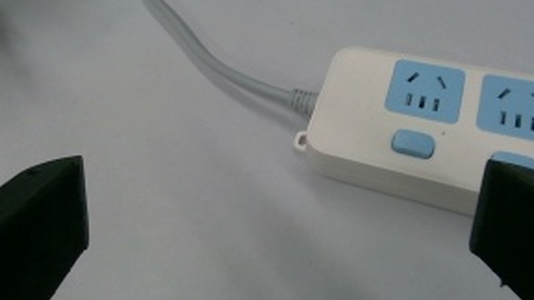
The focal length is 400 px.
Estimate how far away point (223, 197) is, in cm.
22.5
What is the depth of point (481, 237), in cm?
9.1
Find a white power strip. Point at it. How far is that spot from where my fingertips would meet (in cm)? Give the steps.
Where the fingertips would meet: at (268, 162), depth: about 11.2 cm
White power strip: at (416, 117), depth: about 19.5 cm
Forward = object depth - fingertip depth = 19.5 - 11.2 = 8.3 cm
Right of the fingertips: about 7.8 cm
Down from the fingertips: about -1.7 cm
Straight-line distance = sqrt(forward^2 + right^2 + down^2) = sqrt(8.3^2 + 7.8^2 + (-1.7)^2) = 11.5 cm
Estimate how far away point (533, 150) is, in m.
0.176
